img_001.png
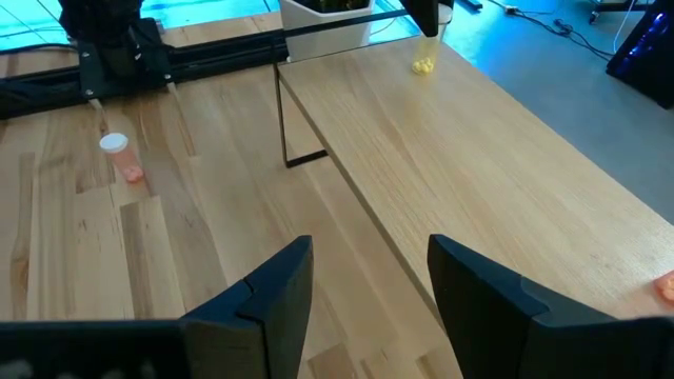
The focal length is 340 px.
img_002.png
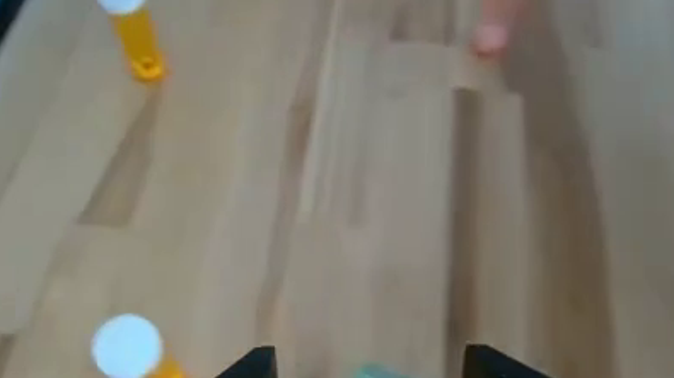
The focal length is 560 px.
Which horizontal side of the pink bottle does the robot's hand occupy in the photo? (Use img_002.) left
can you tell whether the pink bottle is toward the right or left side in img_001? left
